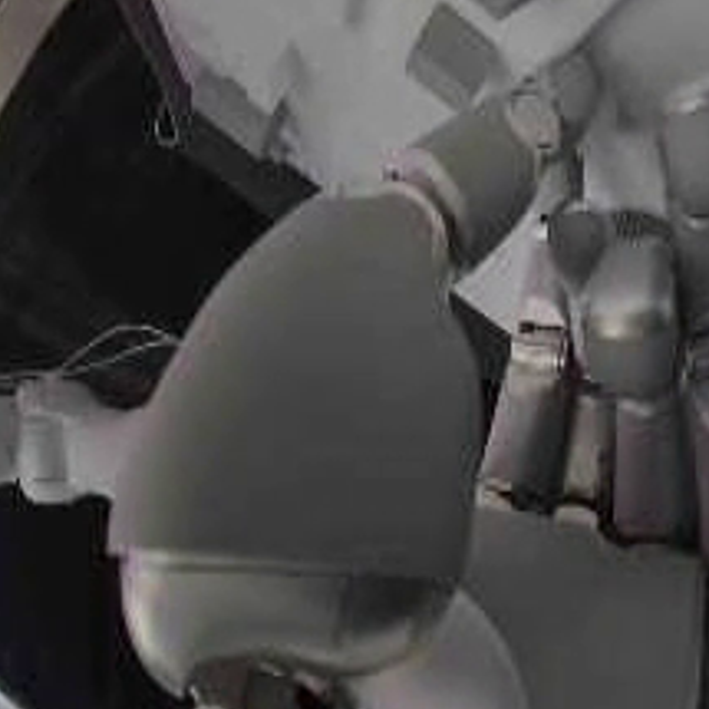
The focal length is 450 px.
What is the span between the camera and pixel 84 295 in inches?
40.61

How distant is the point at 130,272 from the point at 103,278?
71 millimetres

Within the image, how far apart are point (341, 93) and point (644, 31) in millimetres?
159

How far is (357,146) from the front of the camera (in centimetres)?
24.7

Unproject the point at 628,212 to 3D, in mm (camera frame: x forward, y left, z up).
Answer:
(139, -100, 40)

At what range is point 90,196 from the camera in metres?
1.039

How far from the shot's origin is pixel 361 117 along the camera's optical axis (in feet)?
0.712

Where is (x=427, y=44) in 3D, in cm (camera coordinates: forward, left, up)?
(10.6, -1.7, 6.6)

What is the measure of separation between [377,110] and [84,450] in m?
0.450

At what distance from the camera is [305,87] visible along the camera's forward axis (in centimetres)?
23.1

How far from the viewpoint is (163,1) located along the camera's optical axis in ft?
0.817

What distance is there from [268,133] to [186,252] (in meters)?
0.857

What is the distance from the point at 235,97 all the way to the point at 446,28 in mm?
198

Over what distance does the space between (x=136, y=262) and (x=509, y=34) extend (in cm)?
113.3

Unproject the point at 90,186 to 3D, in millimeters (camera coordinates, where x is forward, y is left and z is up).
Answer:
(1037, 695, 308)

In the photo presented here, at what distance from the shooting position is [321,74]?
0.677ft

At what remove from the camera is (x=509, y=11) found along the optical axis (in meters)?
0.077

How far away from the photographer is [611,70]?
0.315ft
